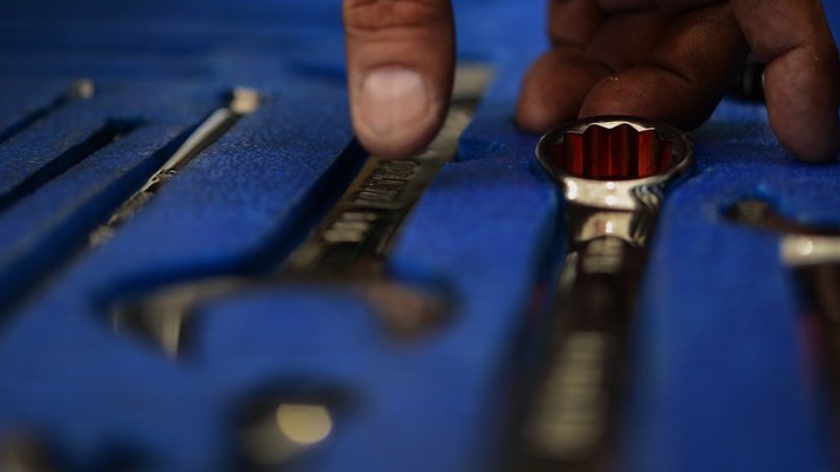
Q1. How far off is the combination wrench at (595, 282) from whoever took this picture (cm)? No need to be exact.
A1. 32 cm.

